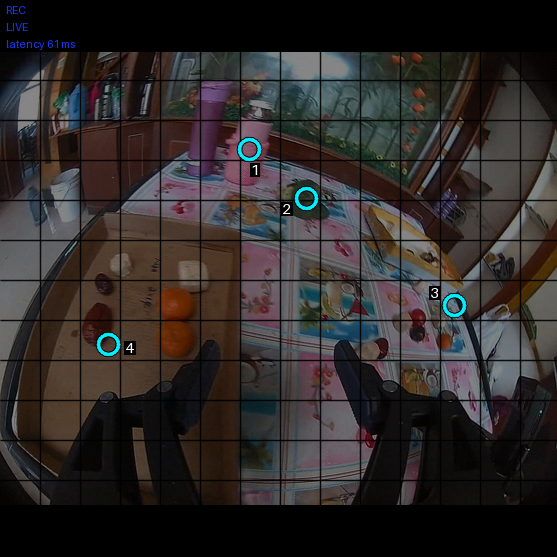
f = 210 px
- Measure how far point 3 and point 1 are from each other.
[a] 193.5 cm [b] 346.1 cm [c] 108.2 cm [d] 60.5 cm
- [d]
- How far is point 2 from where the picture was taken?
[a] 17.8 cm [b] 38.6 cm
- [b]
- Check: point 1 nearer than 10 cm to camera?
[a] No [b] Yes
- [a]
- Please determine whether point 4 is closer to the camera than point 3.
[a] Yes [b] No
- [a]
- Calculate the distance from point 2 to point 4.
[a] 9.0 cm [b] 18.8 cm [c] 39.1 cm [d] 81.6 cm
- [c]
